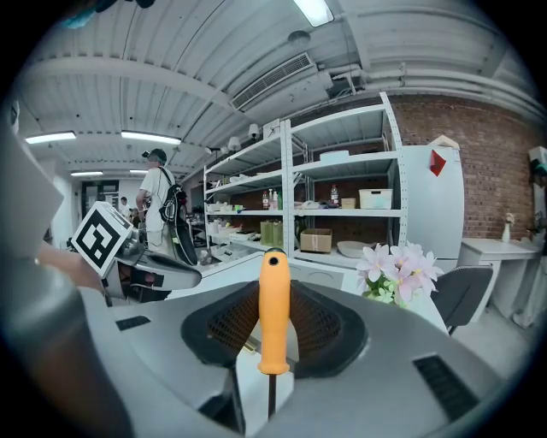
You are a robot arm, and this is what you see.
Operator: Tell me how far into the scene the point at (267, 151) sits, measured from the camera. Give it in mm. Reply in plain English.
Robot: I'd say 1704 millimetres.
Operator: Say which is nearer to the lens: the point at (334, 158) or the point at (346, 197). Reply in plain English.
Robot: That would be the point at (334, 158).
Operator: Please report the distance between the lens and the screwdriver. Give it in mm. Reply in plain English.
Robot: Around 92 millimetres.
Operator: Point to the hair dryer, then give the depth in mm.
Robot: No hair dryer in view, so I can't say.
